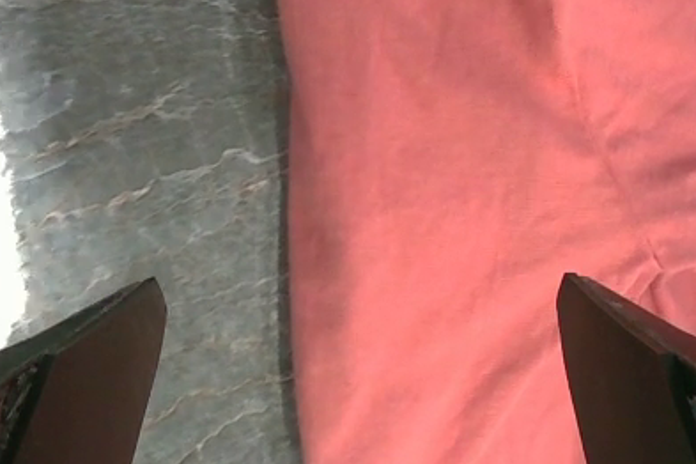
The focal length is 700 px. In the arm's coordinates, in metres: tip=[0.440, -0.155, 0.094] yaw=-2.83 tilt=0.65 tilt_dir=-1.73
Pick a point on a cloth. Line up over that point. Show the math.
Cloth: pixel (578, 15)
Spot straight below the gripper: (277, 194)
Error right in the image ≈ 0.104 m
Error up in the image ≈ 0.054 m
Image right, in the arm's axes = (cos(yaw), sin(yaw)) = (cos(-2.83), sin(-2.83)) = (-0.952, -0.307)
Image up, in the arm's axes = (-sin(yaw), cos(yaw)) = (0.307, -0.952)
Move = error right × image right + error up × image up = 0.104 × (-0.952, -0.307) + 0.054 × (0.307, -0.952) = (-0.082, -0.083) m
Goal = tip + move = (0.440, -0.155) + (-0.082, -0.083) = (0.358, -0.238) m
Length of the move = √((-0.082)² + (-0.083)²) = 0.117 m
Lined up already (within 0.02 m)? 0.117 ≥ 0.02, so no
